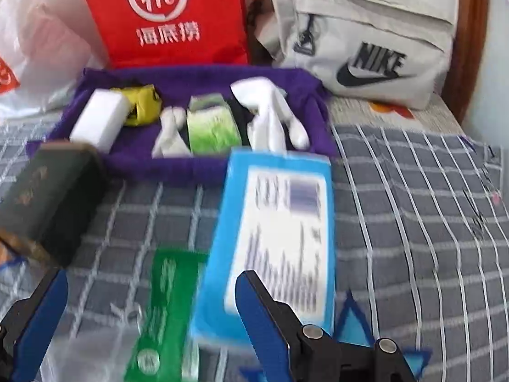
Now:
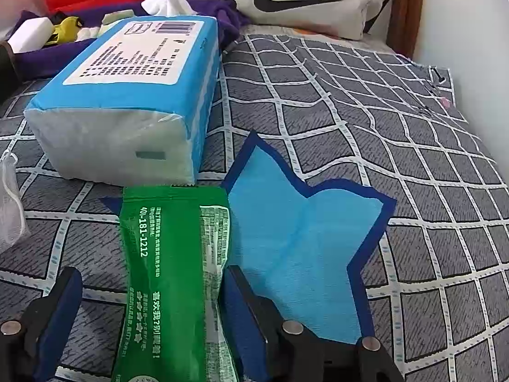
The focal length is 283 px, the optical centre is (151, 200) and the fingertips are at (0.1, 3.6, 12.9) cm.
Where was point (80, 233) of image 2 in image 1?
out of view
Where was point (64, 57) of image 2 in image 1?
[159, 171]
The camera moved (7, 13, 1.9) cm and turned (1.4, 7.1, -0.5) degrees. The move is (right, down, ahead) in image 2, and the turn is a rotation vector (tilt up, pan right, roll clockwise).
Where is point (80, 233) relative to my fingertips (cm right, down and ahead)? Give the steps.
In image 1: out of view, so can't triangulate
Estimated depth ≈ 14.2 cm
Right of the camera = (x - centre x) · depth / focal length = (80 - 151) · 14.2 / 283 = -3.6 cm
Down from the camera = (y - centre y) · depth / focal length = (233 - 200) · 14.2 / 283 = 1.7 cm
From the fingertips = (right, down, depth) - fingertips = (-3.6, 1.7, 14.2) - (0.1, 3.6, 12.9) = (-3.7, -1.9, 1.3) cm
Between the fingers? no
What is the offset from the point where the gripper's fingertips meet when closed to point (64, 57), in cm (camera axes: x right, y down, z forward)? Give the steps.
In image 1: (159, 171)
Lens distortion: too large to triangulate
Estimated depth ≈ 26.4 cm
Right of the camera ≈ -9.4 cm
Down from the camera ≈ -15.2 cm
From the fingertips = (right, down, depth) - fingertips = (-9.4, -15.2, 26.4) - (0.1, 3.6, 12.9) = (-9.5, -18.8, 13.5) cm
Between the fingers? no
